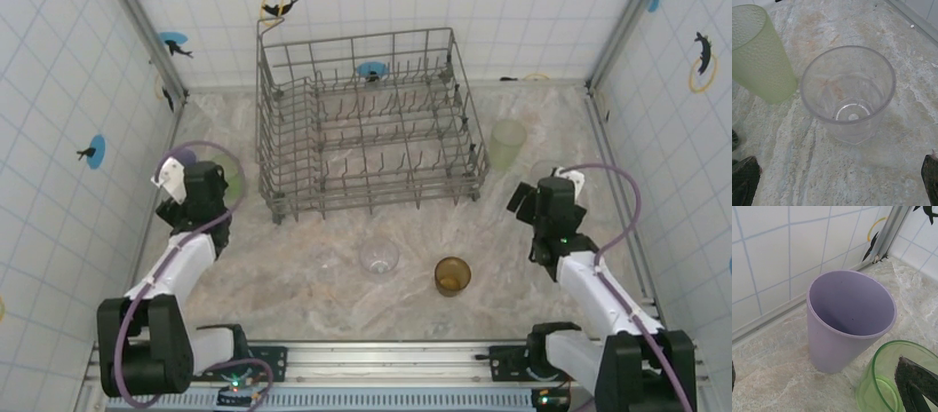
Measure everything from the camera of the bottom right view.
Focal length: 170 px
What advance is still needed to bring the fingertips level with the lilac cup at <848, 317>?
13.4 cm.

How far away from the fingertips is the green cup at <891, 382>?
19.6 cm.

Sideways move to line up with the lilac cup at <848, 317>, please.
4.7 cm right.

